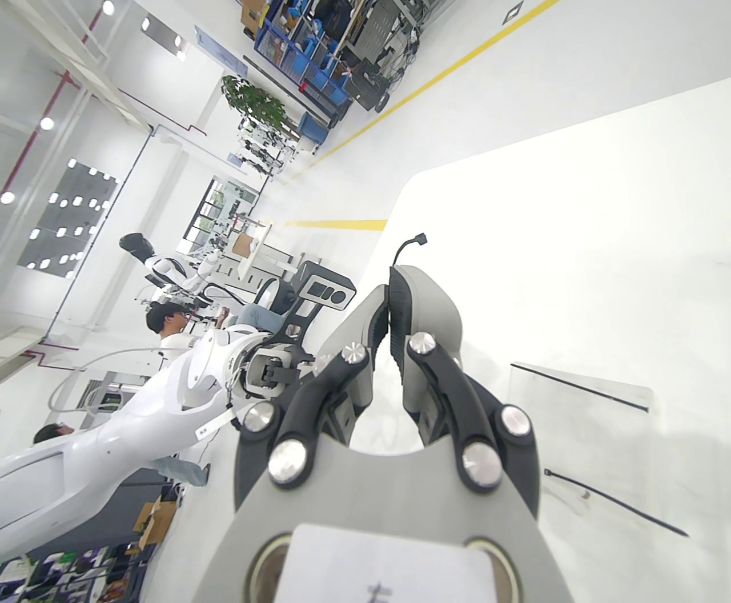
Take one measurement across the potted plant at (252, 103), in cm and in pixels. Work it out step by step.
Actual size: about 56.4 cm
Opposite edges: (246, 116), (260, 88)
Apparent size = sqrt((260 - 246)^2 + (116 - 88)^2) = 31 px
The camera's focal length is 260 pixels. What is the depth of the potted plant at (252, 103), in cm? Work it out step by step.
Depth = focal length * actual size / apparent size = 260 * 56.4 / 31 = 473.0 cm
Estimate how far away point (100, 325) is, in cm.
454.9
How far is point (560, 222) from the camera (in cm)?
29.7
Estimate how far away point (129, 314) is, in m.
4.728
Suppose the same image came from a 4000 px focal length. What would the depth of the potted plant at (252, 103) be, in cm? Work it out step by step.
Depth = focal length * actual size / apparent size = 4000 * 56.4 / 31 = 7277.4 cm
